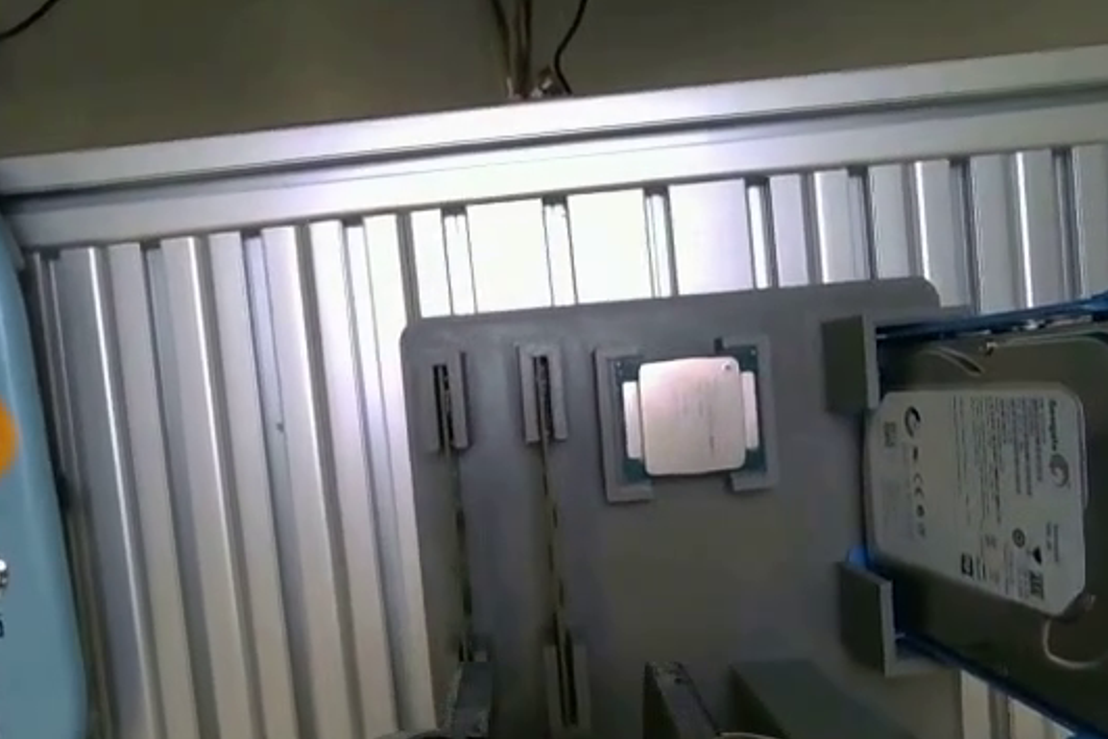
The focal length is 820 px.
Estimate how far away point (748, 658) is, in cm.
31.9
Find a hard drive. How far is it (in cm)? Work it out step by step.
Pixel: (1019, 447)
Endpoints: (1019, 328), (1019, 692)
Size in the image = 692 - 328 = 364 px
True size ≈ 10.0 cm
Distance = focal length * true size / size in the image = 820 * 10.0 / 364 = 22.5 cm
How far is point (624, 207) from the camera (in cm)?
31.8
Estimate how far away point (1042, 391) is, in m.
0.206
